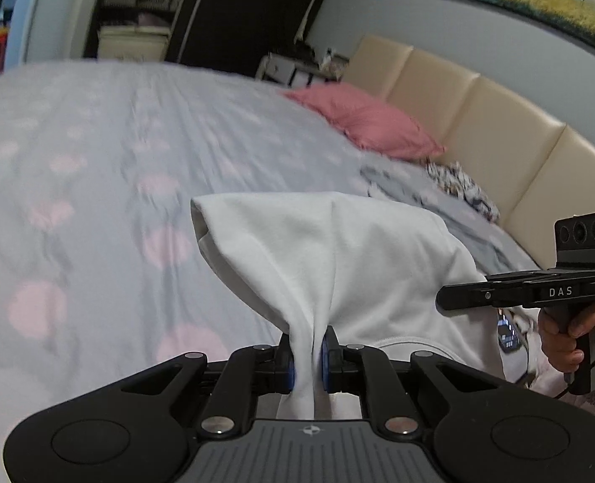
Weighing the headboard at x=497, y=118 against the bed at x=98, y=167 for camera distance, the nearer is the bed.
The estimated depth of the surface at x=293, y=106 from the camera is 131.9 cm.
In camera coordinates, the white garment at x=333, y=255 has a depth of 16.7 cm.
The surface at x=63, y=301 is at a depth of 25.4 cm.
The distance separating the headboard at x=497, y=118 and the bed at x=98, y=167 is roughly 141.5 cm.
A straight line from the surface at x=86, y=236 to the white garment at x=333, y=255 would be 32.9 cm long.
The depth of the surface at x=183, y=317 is 30.5 cm.
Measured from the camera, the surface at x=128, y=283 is 30.8 cm away.
